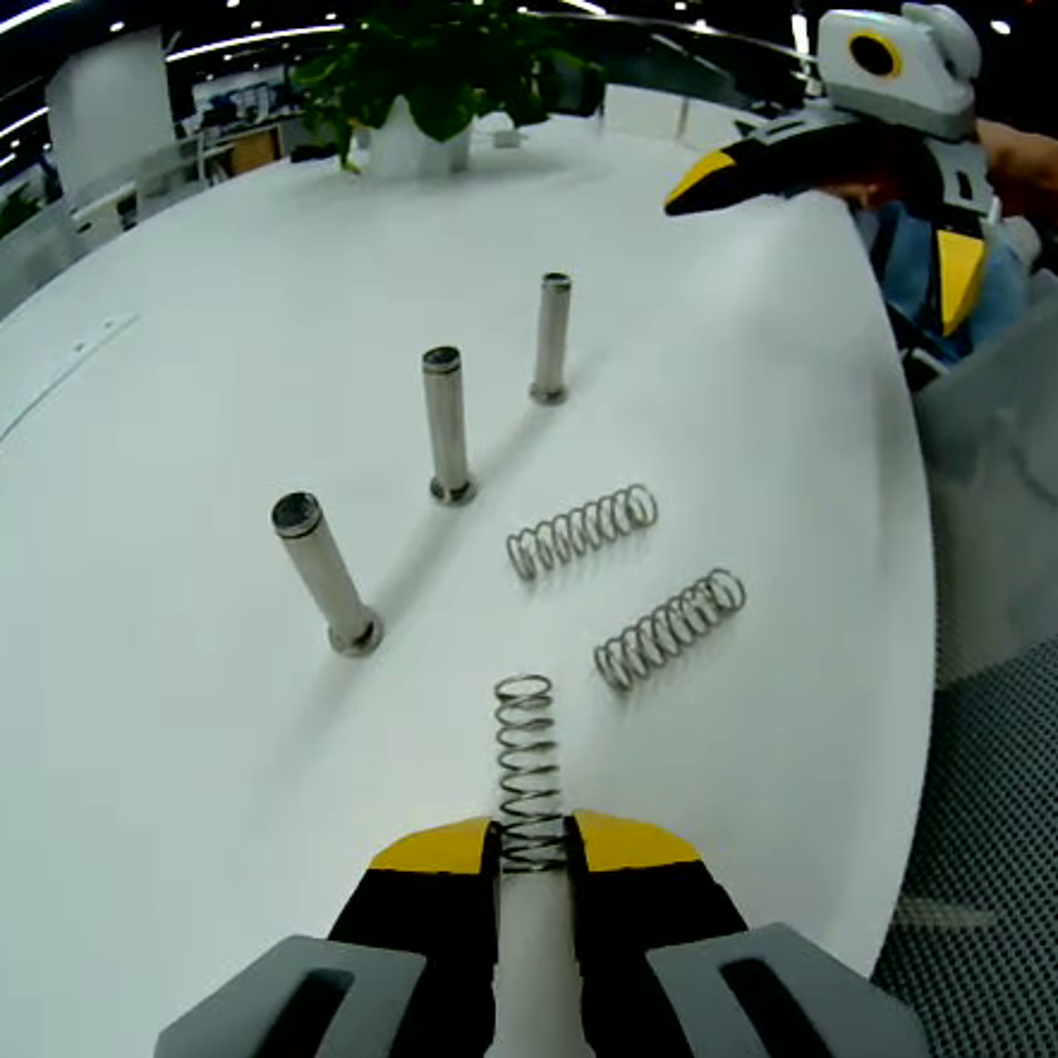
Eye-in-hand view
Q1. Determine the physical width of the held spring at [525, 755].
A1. roughly 16 millimetres

